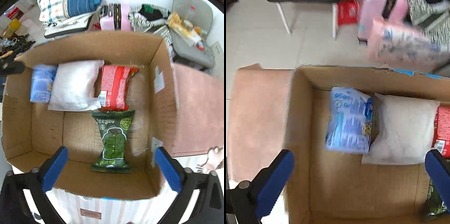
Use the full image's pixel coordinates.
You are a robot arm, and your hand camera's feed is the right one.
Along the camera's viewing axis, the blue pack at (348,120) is 9 inches out.
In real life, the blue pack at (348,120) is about 4 inches long.
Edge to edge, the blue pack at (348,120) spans 3 inches.
